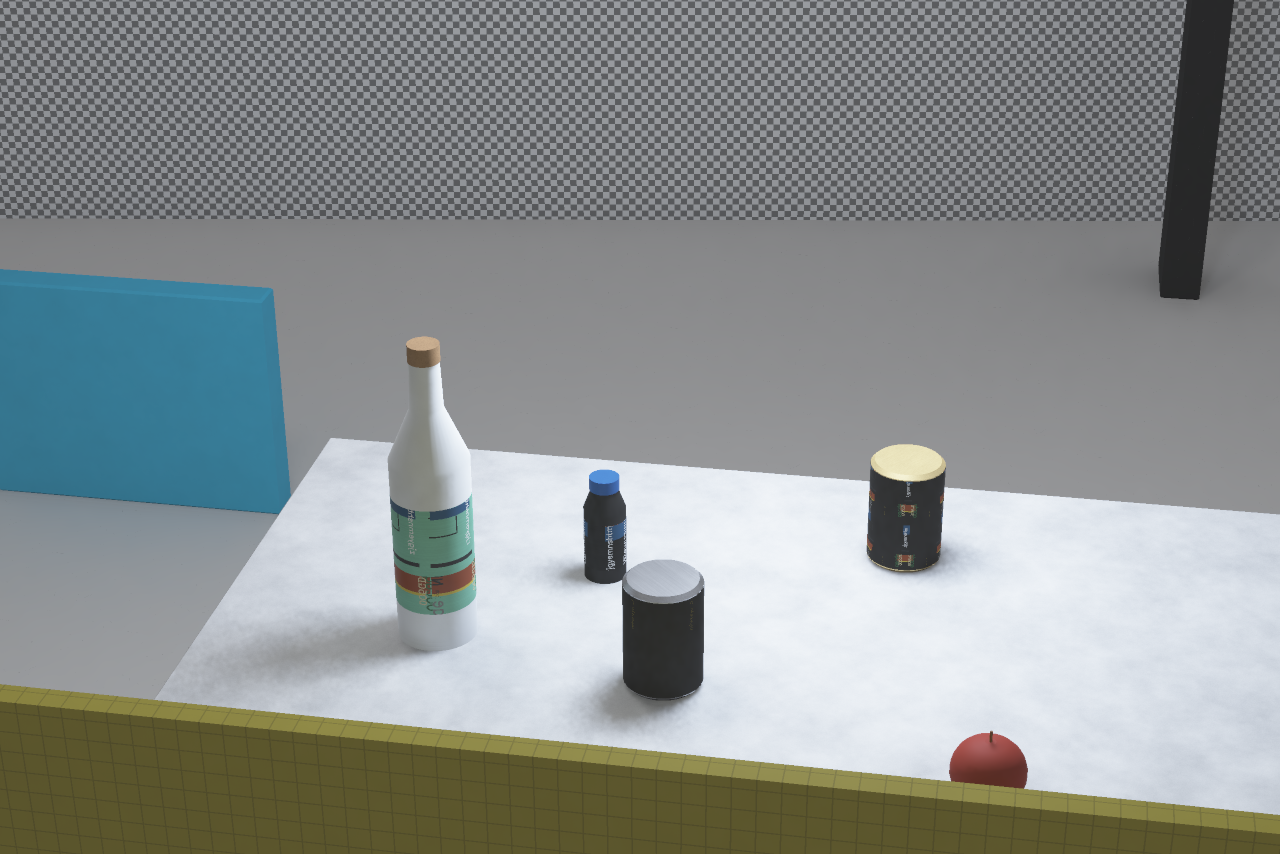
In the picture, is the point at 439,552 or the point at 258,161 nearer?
the point at 439,552

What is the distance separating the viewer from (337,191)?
4.87 metres

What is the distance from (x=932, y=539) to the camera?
2218 mm

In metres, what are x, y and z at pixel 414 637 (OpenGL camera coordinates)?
(-0.212, -0.198, -2.104)

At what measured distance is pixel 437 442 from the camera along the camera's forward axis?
202.1 centimetres

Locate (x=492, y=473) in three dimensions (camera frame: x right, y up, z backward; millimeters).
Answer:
(-160, -50, -2422)

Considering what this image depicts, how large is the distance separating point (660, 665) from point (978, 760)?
311 millimetres

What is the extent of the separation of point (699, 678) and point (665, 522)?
12.46 inches

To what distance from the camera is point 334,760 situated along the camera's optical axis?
58.44 inches

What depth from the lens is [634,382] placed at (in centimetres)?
415.0

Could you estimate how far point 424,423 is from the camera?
201.8 centimetres

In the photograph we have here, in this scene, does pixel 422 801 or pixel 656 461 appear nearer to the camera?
pixel 422 801

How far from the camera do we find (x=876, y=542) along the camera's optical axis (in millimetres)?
2227

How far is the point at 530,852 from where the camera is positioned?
1.49 m

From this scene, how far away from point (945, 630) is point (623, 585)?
13.25 inches

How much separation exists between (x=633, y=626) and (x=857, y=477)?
1851 millimetres

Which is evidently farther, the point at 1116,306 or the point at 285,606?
the point at 1116,306

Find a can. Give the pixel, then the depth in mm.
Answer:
[663, 629], 1989 mm
